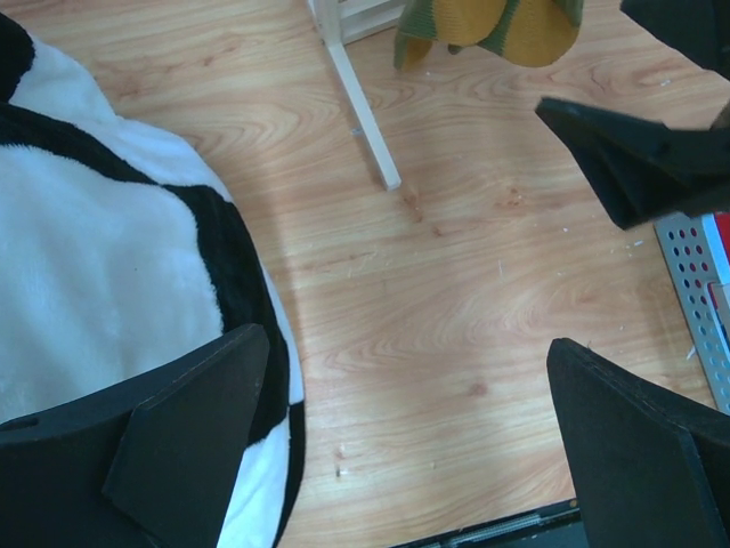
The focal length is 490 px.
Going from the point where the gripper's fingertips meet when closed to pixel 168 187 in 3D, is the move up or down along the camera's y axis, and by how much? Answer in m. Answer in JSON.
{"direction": "up", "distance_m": 0.064}

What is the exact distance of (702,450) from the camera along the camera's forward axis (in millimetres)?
68

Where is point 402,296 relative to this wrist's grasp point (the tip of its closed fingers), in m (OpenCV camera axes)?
(0.021, -0.001, 0.276)

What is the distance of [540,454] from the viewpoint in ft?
1.387

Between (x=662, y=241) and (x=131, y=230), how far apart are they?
423mm

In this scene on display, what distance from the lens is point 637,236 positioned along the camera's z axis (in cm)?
42.9

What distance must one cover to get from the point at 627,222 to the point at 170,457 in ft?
0.770

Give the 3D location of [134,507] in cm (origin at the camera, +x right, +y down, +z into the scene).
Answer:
(-3.7, 3.8, 8.3)

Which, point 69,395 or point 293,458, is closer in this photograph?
point 69,395

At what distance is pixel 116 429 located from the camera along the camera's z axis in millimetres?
78

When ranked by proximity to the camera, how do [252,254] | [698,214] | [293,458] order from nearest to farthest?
[698,214], [252,254], [293,458]

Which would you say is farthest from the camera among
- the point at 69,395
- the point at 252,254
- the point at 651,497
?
the point at 252,254

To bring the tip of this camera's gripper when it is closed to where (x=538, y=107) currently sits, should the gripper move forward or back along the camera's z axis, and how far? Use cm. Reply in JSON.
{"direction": "forward", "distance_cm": 10.0}

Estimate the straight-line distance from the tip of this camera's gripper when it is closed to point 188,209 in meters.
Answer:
0.155

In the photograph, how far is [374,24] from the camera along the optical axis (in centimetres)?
42.2

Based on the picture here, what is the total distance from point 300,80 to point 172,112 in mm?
110

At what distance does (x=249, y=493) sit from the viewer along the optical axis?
11.74 inches

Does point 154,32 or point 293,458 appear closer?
point 293,458

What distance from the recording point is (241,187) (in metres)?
0.425

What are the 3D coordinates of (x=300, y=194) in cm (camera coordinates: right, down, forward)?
(-5.4, -6.7, 42.5)

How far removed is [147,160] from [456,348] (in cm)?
27.7

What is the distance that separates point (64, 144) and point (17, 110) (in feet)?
0.090

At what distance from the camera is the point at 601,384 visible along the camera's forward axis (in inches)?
4.04

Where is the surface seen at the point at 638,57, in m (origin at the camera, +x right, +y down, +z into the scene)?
(0.253, -0.200, 0.434)

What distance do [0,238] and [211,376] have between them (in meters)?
0.073

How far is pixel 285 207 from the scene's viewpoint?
0.425m

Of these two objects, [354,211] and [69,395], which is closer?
[69,395]
